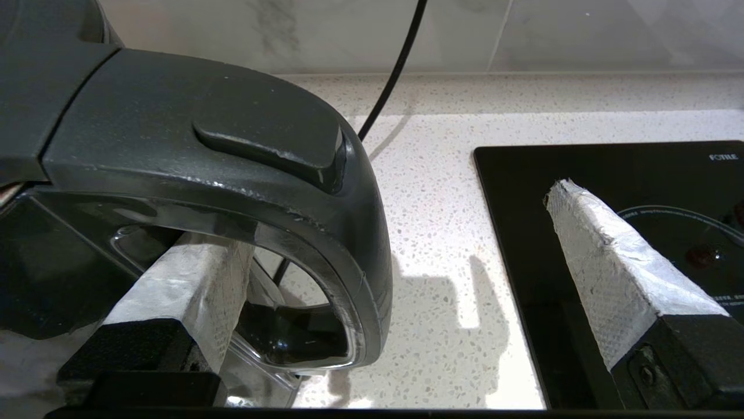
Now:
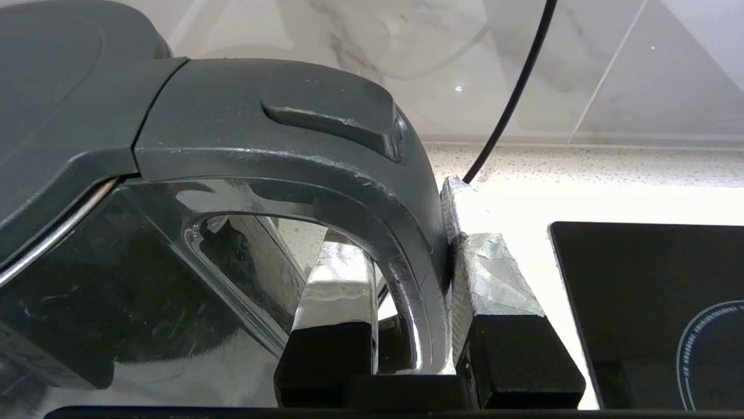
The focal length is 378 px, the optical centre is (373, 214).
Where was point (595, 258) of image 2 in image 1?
[516, 181]
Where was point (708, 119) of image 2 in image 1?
[611, 40]
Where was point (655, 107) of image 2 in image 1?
[564, 27]
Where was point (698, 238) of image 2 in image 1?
[608, 158]
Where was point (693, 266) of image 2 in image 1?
[603, 183]
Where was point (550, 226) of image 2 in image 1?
[473, 152]
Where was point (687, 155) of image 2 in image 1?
[596, 79]
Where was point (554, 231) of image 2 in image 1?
[476, 158]
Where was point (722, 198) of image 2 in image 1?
[629, 122]
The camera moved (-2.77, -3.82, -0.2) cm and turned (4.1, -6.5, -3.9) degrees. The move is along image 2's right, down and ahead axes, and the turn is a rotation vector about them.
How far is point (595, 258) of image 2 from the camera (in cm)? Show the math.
In image 1: (516, 181)
Lens distortion: small
With the camera's turn undone = (516, 181) rotated by (-4.1, 6.5, 3.9) degrees = (568, 219)
Shift in y = 219 - 258 = -39 px
Pixels from centre = 219 - 214 = 5 px
Depth = (focal length * move down - pixels from centre * move ahead) / shift = (378 * (-3.82) - 5 * (-0.2)) / (-39) = (-1443.96 - (-1)) / (-39) = -1442.96 / (-39) = 37.0 cm
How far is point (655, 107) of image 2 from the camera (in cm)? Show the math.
In image 1: (564, 27)
Lens distortion: small
With the camera's turn undone = (564, 27) rotated by (-4.1, 6.5, 3.9) degrees = (626, 63)
Shift in y = 63 - 107 = -44 px
Pixels from centre = 63 - 214 = -151 px
Depth = (focal length * move down - pixels from centre * move ahead) / shift = (378 * (-3.82) - (-151) * (-0.2)) / (-44) = (-1443.96 - 30.2) / (-44) = -1474.16 / (-44) = 33.5 cm
